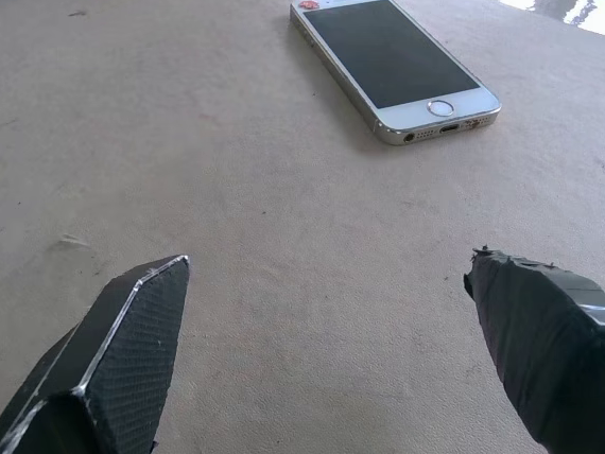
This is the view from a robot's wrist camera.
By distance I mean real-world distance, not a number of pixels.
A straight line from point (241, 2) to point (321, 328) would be 22 centimeters long.
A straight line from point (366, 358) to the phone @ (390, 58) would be 15 centimeters long.
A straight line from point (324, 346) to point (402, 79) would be 13 centimeters long.
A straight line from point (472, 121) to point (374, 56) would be 6 centimeters long.
